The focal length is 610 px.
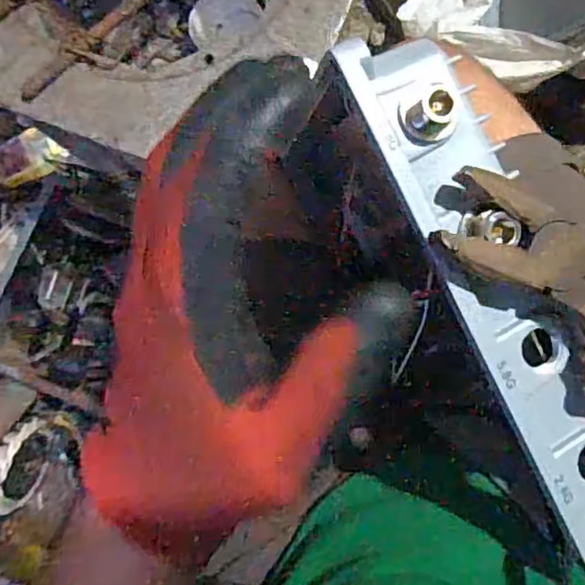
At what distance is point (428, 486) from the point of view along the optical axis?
8.76 inches

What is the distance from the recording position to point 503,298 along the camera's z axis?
218 mm

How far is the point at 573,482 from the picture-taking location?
222 mm

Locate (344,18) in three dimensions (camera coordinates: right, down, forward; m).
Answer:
(0.048, -0.241, 0.501)

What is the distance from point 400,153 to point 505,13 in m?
0.62

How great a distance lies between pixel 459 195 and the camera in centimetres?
21.3

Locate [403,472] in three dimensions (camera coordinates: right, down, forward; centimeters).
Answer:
(4.2, 6.1, 22.2)

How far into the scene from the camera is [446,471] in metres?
0.22

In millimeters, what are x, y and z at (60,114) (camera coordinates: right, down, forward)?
(-199, -165, 575)

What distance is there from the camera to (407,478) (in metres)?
0.22

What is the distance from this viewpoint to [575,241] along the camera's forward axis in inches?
7.76

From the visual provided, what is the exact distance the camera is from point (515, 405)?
0.21 m

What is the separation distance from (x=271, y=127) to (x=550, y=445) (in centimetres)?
15.1

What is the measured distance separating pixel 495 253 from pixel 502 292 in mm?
29

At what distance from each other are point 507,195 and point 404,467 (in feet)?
0.33

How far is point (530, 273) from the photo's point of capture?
7.71 inches
